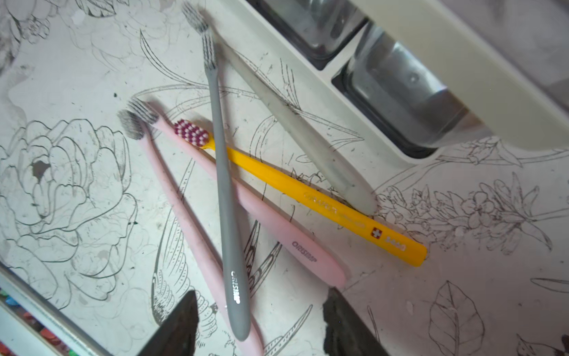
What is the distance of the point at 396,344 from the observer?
0.16m

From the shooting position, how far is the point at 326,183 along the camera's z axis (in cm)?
16.2

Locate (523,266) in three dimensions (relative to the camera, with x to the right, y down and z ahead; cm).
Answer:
(14.9, 5.2, 16.2)

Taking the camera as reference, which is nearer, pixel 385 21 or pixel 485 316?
pixel 385 21

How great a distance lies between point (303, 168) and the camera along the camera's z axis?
161 mm

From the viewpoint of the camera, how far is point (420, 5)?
0.221 feet

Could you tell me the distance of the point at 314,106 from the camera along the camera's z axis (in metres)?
0.16

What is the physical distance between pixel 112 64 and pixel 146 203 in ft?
0.34

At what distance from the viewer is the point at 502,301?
161mm

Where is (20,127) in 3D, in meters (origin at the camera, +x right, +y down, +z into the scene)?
(-0.207, -0.037, 0.159)

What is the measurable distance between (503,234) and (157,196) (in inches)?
9.14

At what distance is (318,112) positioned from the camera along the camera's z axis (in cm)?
16.3

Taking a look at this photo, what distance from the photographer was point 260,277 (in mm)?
159

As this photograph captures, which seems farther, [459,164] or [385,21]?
[459,164]

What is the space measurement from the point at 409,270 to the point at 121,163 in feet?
0.70

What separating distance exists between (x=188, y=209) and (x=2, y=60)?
190 mm

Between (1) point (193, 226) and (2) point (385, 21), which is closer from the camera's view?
(2) point (385, 21)

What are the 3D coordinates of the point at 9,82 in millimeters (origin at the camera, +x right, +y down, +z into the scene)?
(-219, -71, 159)

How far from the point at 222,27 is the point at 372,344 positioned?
18.8 centimetres

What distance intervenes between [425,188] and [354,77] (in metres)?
0.08

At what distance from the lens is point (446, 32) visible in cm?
6.8
